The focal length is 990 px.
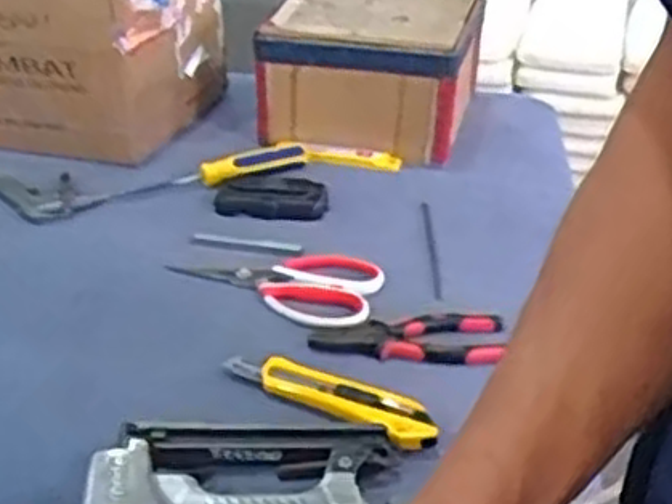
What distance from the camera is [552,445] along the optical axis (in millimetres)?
364

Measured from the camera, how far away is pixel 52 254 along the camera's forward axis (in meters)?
0.881

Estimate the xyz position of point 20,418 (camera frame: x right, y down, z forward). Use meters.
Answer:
(-0.230, 0.121, 0.701)

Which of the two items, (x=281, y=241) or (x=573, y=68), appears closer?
(x=281, y=241)

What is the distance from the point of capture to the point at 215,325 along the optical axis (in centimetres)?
79.4

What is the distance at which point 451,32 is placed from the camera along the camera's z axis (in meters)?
1.066

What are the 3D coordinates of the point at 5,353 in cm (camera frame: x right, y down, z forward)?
(-26.3, 8.1, 76.5)

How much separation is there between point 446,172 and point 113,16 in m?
0.375

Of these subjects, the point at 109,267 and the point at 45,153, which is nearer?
the point at 109,267

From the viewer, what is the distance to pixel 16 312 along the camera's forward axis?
0.814m

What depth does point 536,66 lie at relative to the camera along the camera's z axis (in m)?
2.187

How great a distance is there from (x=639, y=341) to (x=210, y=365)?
43.2 centimetres

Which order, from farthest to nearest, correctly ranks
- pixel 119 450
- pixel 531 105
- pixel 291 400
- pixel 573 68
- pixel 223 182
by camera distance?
1. pixel 573 68
2. pixel 531 105
3. pixel 223 182
4. pixel 291 400
5. pixel 119 450

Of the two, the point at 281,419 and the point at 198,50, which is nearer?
the point at 281,419

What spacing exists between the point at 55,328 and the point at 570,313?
521 millimetres

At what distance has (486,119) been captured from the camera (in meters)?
1.172

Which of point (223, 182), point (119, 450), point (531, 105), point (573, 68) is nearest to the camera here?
point (119, 450)

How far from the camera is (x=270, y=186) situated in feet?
3.195

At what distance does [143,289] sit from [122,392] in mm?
129

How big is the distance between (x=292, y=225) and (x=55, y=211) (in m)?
0.230

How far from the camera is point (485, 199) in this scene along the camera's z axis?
1022 millimetres

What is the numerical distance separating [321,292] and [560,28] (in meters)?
1.620

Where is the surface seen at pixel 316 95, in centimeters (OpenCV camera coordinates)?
(-2.2, -16.7, 106.3)
